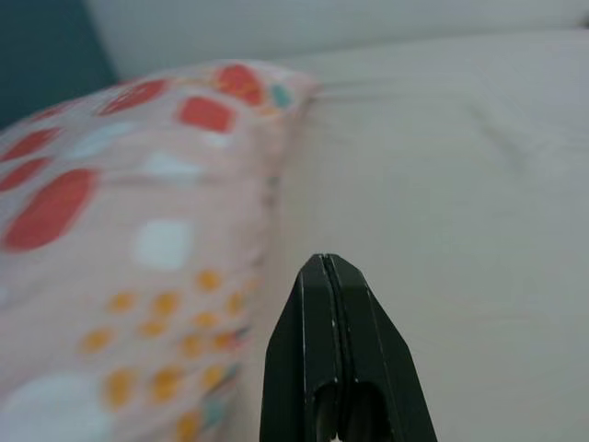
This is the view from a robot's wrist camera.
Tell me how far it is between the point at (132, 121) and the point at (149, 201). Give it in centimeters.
Around 11.0 centimeters, point to point.
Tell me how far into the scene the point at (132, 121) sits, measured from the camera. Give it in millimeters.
The point at (132, 121) sits about 324 millimeters away.
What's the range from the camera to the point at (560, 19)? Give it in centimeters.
Close to 83.3 centimeters.
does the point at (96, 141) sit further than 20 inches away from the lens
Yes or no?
No.
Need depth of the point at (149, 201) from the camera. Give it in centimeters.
Looks like 25.3 centimeters.
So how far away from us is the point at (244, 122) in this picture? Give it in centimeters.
Approximately 35.9 centimeters.
